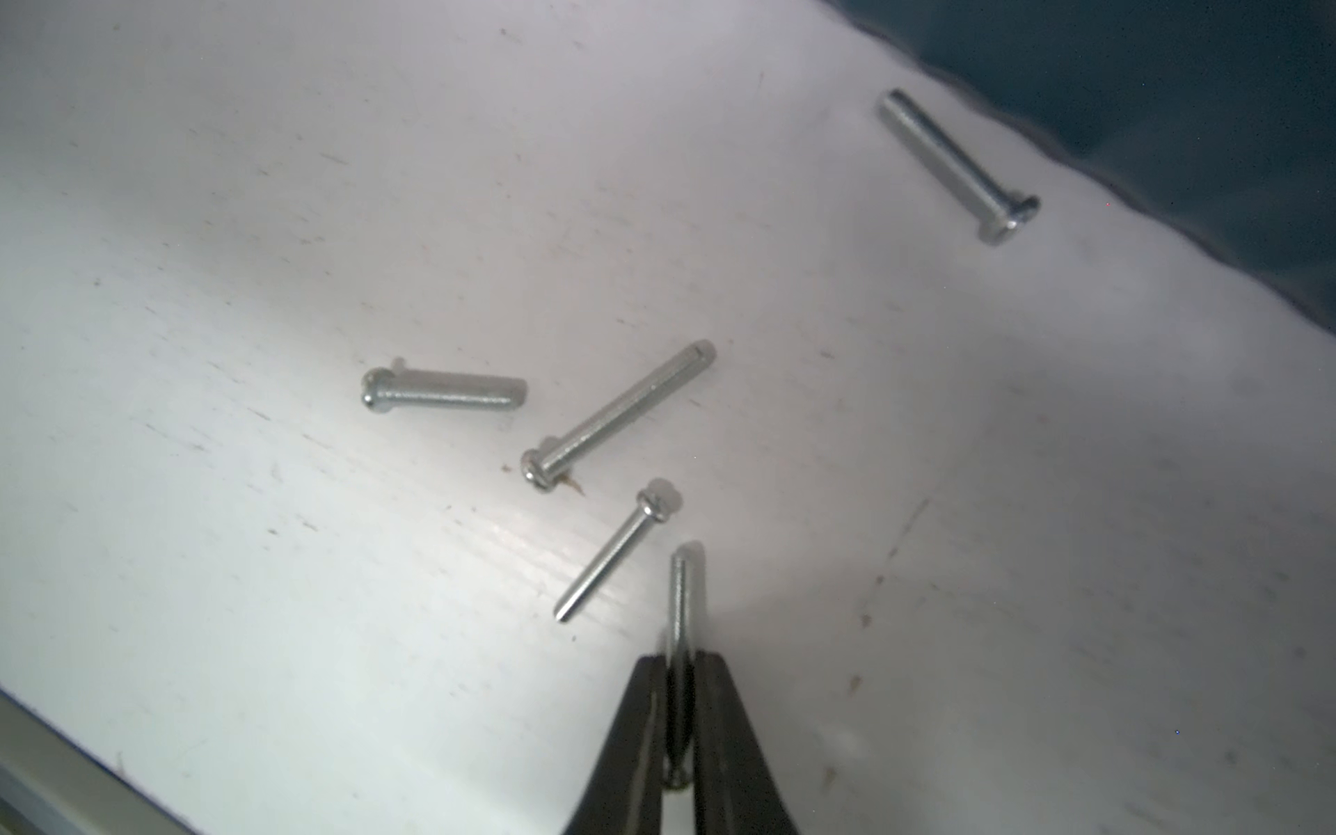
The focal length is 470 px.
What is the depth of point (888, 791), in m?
0.088
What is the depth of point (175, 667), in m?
0.112
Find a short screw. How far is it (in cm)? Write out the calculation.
Location: (656, 499)
Edge pixels: (557, 620), (670, 485)
Span in pixels = sqrt((670 - 557)**2 + (620 - 485)**2) = 176 px
Physical span ~ 3.4 cm
Depth = focal length * physical span / span in pixels = 470 * 3.4 / 176 = 9.1 cm
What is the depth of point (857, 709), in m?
0.089
